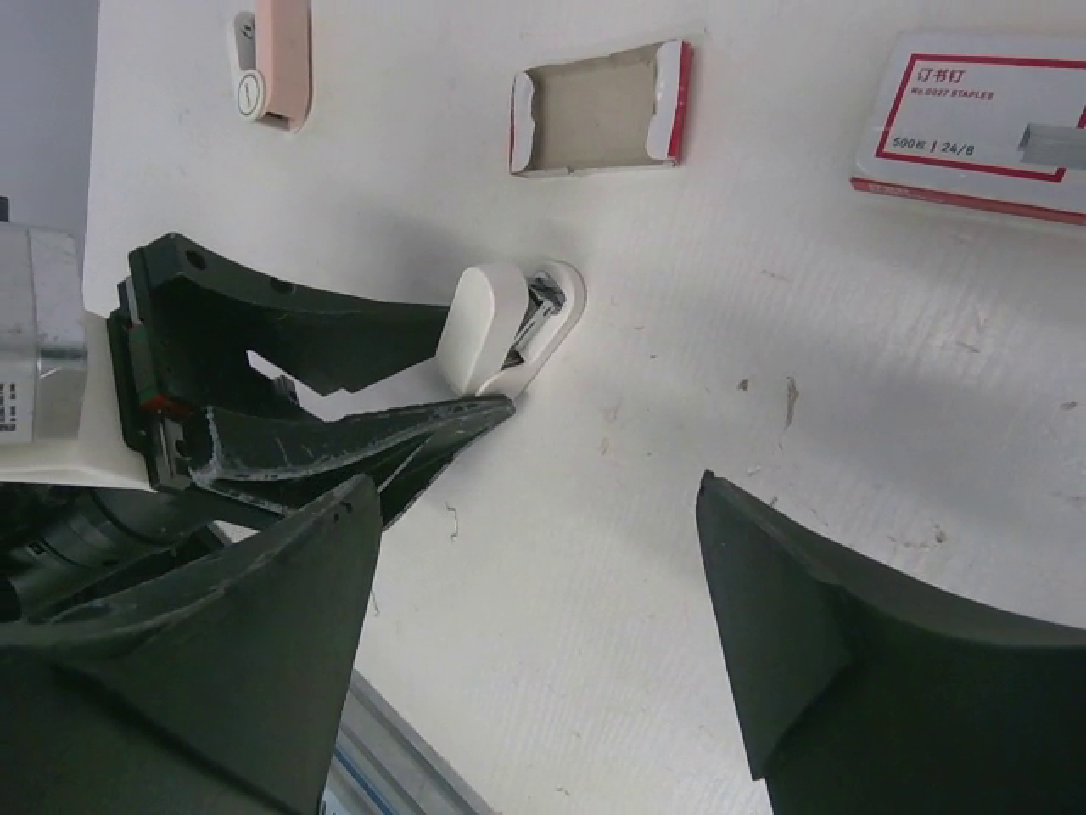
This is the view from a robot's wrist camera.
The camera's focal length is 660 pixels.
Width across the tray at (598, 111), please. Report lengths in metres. 0.041 m
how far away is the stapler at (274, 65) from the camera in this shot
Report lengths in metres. 0.336 m
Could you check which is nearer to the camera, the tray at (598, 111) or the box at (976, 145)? the box
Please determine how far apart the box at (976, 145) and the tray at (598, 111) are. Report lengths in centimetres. 12.8 cm
